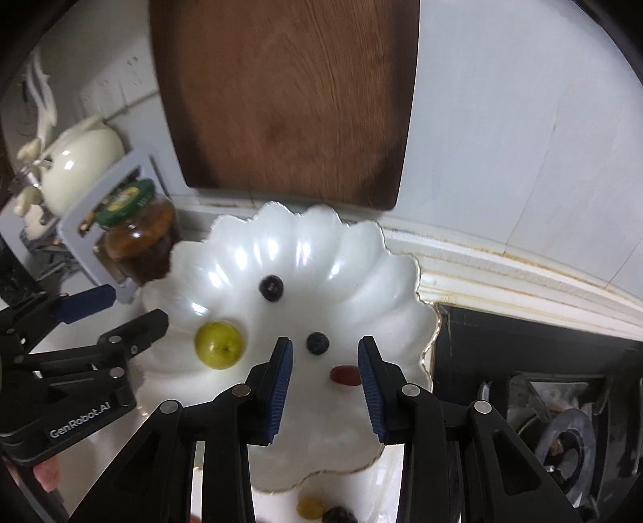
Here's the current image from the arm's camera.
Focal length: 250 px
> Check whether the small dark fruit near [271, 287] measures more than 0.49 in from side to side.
Yes.
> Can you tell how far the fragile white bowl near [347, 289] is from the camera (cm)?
Approximately 27.6 cm.
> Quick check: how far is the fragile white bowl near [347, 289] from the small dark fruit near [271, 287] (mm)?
Approximately 83 mm.
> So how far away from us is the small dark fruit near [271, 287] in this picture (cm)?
Approximately 26.1 cm.
